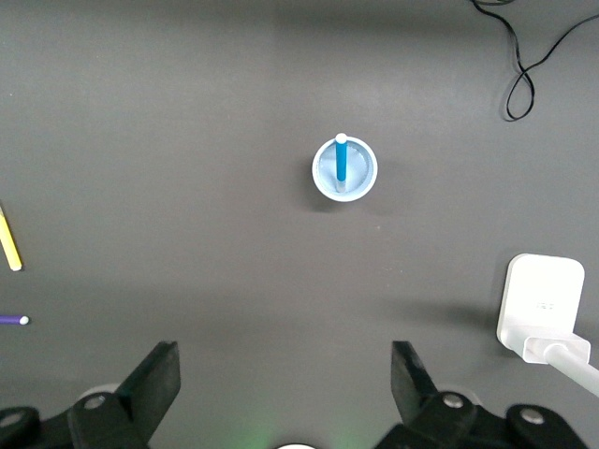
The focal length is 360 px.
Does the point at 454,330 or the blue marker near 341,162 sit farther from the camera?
My answer is the point at 454,330.
